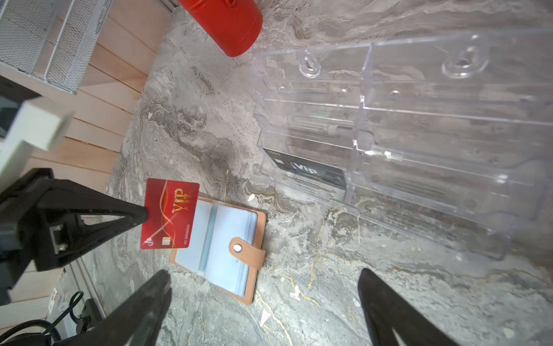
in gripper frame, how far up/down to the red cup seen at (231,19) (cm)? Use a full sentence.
The up/down offset of the red cup seen at (231,19) from the tool axis, in the tool frame, is 15.0 centimetres up.
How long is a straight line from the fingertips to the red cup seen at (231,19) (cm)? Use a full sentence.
The distance separating the red cup seen at (231,19) from the fingertips is 34.4 centimetres.
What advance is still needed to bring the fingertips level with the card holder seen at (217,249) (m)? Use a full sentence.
To be level with the card holder seen at (217,249), the gripper must still advance 0.130 metres.
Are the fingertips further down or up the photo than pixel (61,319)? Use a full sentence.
The fingertips are further up in the photo.
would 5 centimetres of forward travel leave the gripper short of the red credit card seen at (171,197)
yes
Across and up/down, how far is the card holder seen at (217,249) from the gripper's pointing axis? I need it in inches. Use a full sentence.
The in-plane displacement from the gripper axis to the card holder seen at (217,249) amounts to 2.6 inches left and 4.8 inches down.
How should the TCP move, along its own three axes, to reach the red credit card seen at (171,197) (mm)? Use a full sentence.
Measured from the fingertips in the gripper frame, the red credit card seen at (171,197) lies 102 millimetres left, 30 millimetres down and 111 millimetres forward.
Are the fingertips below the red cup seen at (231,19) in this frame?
Yes.
